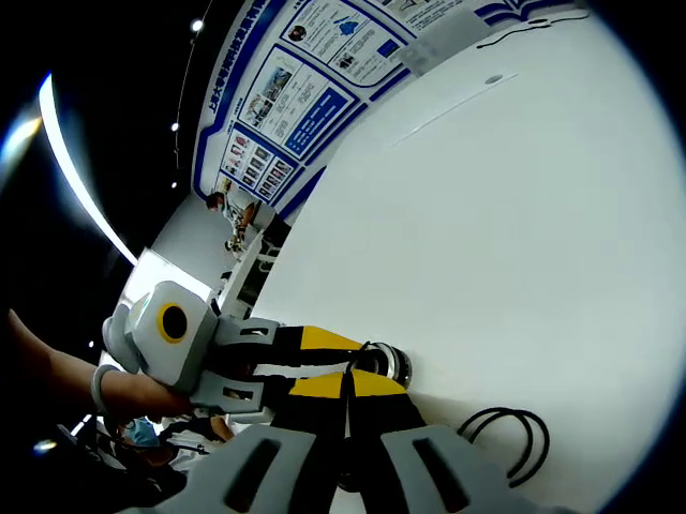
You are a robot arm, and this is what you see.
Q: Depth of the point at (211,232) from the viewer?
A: Approximately 12.3 feet.
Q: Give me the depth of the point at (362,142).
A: Approximately 2.1 feet.
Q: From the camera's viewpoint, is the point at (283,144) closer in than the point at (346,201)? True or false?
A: False.
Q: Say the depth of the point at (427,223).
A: Approximately 0.7 feet.
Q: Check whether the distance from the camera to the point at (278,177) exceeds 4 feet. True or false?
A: True.
